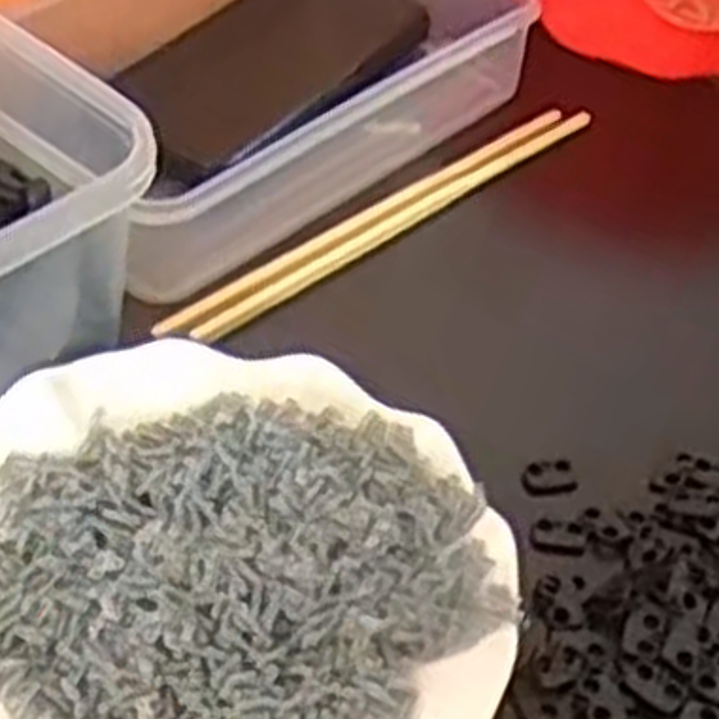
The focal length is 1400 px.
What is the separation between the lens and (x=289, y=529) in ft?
1.351

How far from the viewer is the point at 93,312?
1.596 feet

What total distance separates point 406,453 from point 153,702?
0.380 ft

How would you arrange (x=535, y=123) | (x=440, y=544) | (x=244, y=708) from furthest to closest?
1. (x=535, y=123)
2. (x=440, y=544)
3. (x=244, y=708)

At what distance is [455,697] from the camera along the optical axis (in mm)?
393

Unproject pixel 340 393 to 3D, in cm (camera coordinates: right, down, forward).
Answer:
(-0.6, 1.1, 46.7)

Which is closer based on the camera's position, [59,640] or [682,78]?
[59,640]

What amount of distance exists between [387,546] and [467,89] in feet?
0.983

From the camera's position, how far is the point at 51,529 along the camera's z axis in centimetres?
42.5

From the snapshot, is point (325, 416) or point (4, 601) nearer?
point (4, 601)

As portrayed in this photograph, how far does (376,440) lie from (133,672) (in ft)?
0.378

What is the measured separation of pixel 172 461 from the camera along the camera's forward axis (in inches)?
17.16

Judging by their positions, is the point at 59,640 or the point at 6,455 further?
the point at 6,455

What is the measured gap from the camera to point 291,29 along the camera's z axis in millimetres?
677

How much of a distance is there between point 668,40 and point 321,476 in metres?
0.299

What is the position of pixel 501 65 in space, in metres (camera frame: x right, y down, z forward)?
(0.065, -0.135, 0.644)

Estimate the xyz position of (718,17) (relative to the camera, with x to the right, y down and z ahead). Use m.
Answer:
(0.185, -0.176, 0.723)

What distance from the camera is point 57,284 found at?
47.5cm

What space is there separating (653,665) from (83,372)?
0.207m

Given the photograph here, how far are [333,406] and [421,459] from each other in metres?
0.039

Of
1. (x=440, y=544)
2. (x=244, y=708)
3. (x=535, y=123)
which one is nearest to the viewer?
(x=244, y=708)

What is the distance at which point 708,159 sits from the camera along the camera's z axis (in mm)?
632

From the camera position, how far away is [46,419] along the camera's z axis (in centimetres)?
45.8
